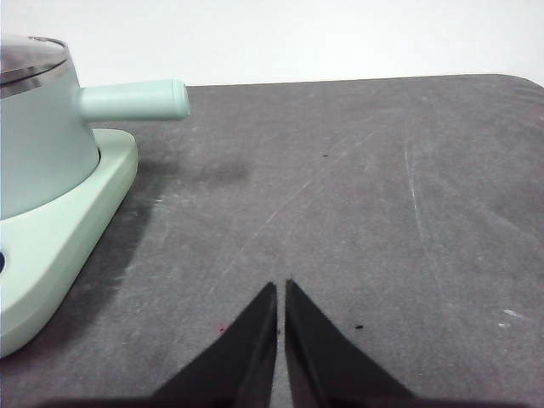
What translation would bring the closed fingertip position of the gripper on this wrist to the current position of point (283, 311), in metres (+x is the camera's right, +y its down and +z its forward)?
(0.002, 0.045, 0.140)

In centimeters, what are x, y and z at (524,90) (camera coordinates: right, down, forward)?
(39.7, -18.2, 62.1)

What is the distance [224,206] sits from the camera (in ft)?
1.211

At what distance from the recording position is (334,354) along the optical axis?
0.079 m

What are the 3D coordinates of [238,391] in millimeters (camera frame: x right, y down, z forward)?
(-7, 33, 68)

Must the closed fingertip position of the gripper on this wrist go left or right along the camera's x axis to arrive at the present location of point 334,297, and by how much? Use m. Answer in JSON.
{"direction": "right", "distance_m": 0.038}

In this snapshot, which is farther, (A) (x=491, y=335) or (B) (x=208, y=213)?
(B) (x=208, y=213)

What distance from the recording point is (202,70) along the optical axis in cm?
67.8

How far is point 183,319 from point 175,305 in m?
0.014

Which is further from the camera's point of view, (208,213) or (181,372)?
(208,213)

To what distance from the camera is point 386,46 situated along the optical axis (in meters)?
0.663

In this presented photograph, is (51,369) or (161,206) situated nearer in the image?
(51,369)

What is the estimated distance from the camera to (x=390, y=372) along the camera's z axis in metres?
0.224

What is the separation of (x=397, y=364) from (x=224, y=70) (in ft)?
1.913

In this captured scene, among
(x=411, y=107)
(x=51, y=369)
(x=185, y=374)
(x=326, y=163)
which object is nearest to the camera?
(x=185, y=374)

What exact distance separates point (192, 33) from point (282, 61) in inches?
6.22

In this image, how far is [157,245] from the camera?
324 millimetres

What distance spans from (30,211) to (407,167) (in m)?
0.354

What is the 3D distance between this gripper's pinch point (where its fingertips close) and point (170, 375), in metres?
0.141

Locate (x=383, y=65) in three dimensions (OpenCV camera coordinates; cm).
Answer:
(18.5, -24.3, 67.9)

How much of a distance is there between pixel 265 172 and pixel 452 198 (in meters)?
0.192

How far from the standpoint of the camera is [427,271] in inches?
11.43

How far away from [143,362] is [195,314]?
0.144ft

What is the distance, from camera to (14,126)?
0.248 meters

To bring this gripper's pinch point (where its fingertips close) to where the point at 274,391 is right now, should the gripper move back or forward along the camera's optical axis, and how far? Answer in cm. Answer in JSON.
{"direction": "forward", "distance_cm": 9.3}

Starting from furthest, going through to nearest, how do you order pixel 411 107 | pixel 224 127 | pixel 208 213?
pixel 411 107 > pixel 224 127 > pixel 208 213

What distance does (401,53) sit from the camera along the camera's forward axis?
0.670m
